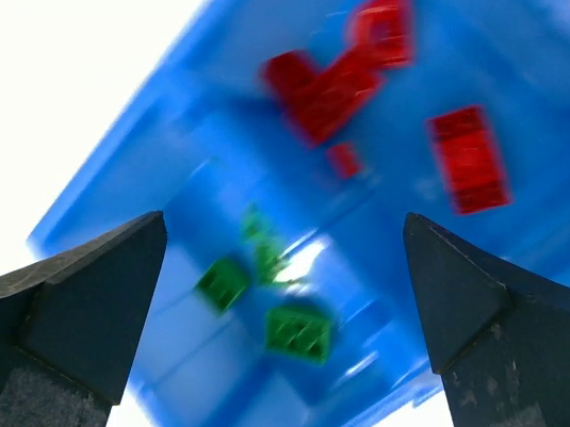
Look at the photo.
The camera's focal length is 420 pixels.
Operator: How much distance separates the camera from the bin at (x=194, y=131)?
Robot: 0.220 m.
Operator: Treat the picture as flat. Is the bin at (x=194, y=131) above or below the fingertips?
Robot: Above.
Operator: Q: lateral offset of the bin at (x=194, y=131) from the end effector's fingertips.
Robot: 0.050 m to the left.
